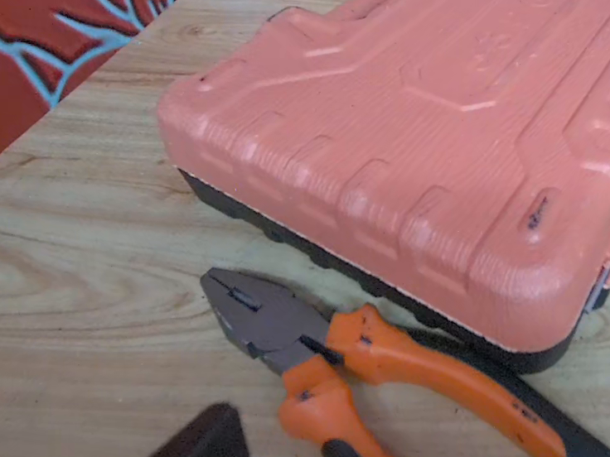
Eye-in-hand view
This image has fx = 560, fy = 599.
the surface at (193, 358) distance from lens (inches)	9.6
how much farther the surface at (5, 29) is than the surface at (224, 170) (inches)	6.3
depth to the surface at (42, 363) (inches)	10.3
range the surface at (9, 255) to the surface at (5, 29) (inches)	6.5
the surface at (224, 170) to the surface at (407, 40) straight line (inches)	3.7
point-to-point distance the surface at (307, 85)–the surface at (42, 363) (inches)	5.3
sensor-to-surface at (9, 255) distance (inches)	12.1
